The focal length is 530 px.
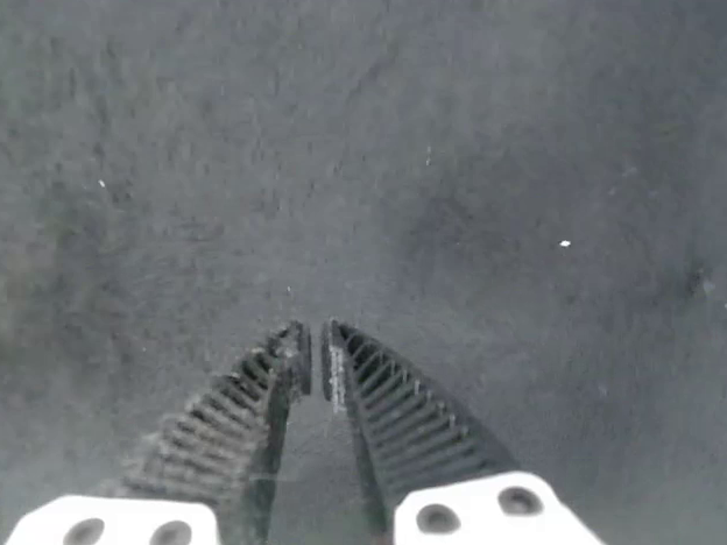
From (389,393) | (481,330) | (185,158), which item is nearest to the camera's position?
(389,393)

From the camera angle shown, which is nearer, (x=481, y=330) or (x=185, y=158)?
(x=185, y=158)

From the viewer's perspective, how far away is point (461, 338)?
172 millimetres

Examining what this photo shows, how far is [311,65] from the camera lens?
0.146 meters

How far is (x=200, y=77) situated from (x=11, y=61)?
50mm

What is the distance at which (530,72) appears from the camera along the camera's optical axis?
152 mm

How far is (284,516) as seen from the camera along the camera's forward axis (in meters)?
0.185

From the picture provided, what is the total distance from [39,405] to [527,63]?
180mm

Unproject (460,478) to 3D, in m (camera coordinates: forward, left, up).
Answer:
(0.084, -0.015, -0.032)

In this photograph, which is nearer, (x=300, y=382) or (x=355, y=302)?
(x=300, y=382)

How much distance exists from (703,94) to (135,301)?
0.180 meters

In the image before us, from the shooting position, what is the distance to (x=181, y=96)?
0.476 ft

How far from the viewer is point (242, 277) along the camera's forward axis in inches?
6.31

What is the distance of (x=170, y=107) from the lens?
0.146 meters

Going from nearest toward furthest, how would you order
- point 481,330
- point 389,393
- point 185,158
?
point 389,393 → point 185,158 → point 481,330

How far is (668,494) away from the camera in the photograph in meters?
0.195

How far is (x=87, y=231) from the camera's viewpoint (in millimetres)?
152

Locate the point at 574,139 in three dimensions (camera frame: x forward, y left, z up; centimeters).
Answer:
(15.8, -6.3, 4.0)

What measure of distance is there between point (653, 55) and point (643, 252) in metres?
0.059

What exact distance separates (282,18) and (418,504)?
125 mm

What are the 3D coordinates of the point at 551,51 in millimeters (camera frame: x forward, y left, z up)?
(151, -53, 63)

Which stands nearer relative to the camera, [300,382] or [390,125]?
[300,382]

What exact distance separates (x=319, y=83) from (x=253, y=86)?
0.061ft
